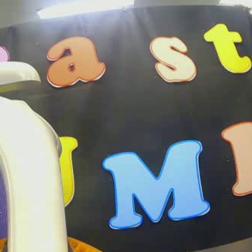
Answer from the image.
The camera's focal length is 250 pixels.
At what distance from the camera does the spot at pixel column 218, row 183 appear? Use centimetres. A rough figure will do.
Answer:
84 centimetres.
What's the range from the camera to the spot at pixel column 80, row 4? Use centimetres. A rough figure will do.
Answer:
293 centimetres.
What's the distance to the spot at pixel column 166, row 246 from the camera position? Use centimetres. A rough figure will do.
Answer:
78 centimetres.
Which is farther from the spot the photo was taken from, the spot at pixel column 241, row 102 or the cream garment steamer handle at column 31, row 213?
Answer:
The spot at pixel column 241, row 102.
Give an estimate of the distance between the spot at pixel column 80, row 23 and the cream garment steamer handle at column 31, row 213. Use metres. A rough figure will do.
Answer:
1.09 metres.
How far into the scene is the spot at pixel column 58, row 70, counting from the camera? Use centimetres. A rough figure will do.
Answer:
95 centimetres.
